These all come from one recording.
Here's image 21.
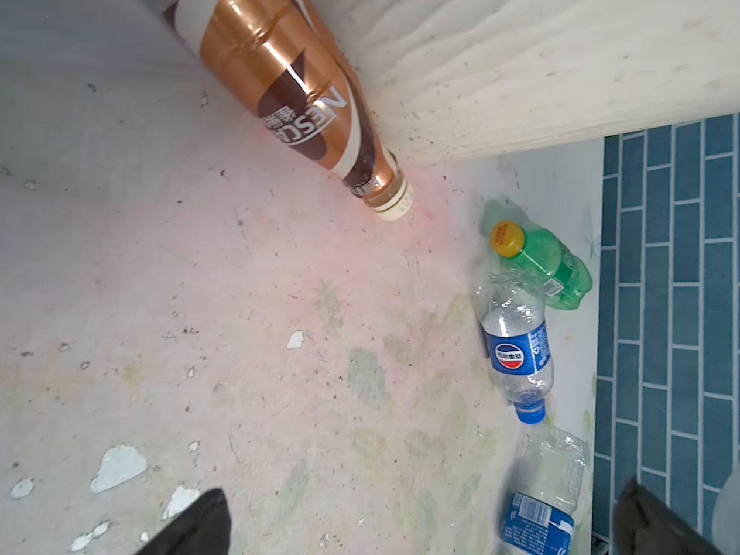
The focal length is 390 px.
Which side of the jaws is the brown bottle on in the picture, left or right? left
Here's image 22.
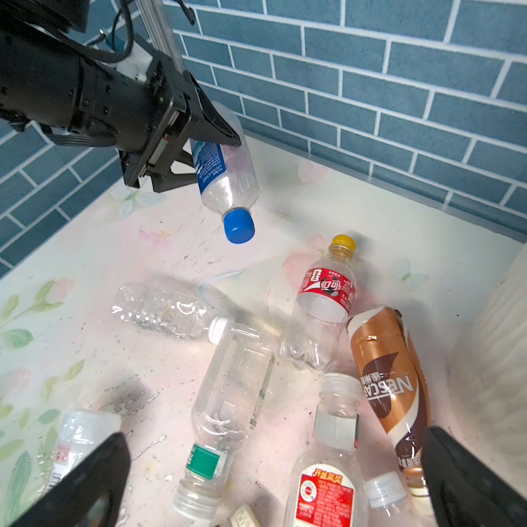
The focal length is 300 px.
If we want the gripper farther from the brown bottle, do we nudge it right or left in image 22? left
